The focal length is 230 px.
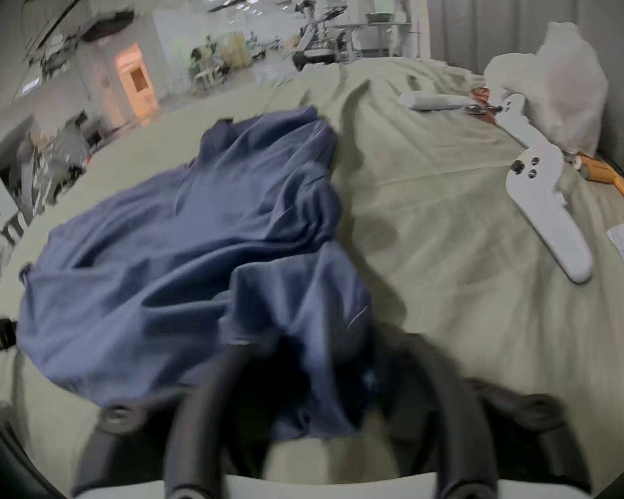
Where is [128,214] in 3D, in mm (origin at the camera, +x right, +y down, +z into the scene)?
(-242, -39, 239)

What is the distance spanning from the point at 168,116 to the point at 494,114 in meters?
0.95

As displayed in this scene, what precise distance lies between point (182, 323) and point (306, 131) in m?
0.23

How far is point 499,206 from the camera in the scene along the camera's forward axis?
0.15 metres

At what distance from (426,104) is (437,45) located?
57.1cm

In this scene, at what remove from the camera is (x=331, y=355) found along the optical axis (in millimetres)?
93

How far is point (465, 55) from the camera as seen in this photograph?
38.7 centimetres

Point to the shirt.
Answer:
(193,253)

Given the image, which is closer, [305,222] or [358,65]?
[305,222]

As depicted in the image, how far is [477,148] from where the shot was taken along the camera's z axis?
198 millimetres

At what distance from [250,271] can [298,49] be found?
13.527 feet

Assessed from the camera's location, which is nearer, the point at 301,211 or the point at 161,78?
the point at 301,211

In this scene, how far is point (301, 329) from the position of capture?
0.338ft

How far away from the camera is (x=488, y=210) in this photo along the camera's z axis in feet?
0.48

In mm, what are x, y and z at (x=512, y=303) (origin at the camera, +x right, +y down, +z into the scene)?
(118, 36, 101)

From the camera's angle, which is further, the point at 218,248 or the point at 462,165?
the point at 462,165

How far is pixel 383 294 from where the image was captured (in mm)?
128

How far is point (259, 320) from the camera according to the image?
117mm
